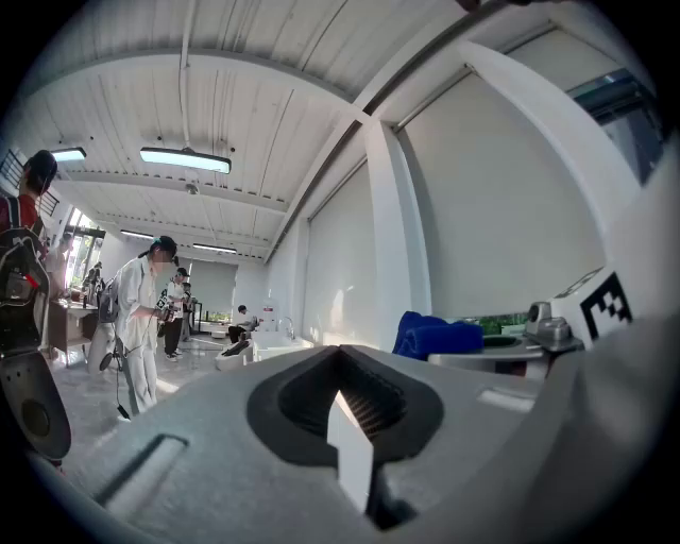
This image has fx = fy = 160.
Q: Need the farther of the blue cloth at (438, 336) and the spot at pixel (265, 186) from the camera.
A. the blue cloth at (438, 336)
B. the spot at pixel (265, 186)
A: B. the spot at pixel (265, 186)
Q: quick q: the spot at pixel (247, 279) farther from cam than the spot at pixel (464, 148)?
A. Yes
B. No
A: A. Yes
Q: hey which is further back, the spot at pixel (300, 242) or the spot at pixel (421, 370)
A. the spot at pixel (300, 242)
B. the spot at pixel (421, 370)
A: A. the spot at pixel (300, 242)
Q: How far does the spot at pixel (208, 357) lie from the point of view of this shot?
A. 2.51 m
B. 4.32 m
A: A. 2.51 m
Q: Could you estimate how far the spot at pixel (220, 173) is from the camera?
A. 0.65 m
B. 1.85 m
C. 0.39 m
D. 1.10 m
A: B. 1.85 m
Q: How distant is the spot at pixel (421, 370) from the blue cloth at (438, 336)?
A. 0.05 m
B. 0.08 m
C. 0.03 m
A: B. 0.08 m
